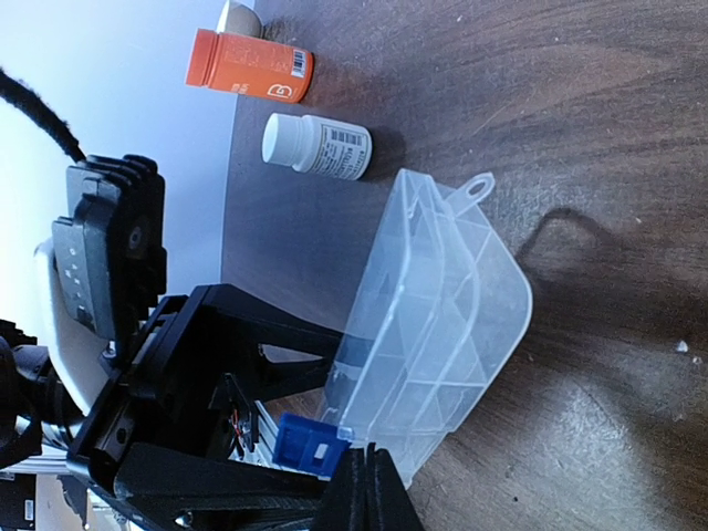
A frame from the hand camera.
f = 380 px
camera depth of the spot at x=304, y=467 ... 10 cm
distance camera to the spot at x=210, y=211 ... 65 cm
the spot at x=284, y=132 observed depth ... 19 cm
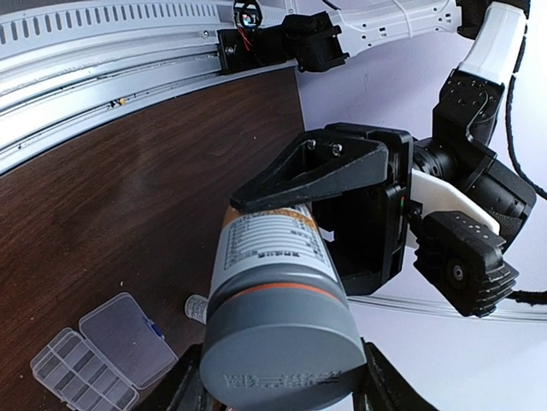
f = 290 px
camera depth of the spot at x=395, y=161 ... 16 cm
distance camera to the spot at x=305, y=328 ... 7 cm
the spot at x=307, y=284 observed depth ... 8 cm
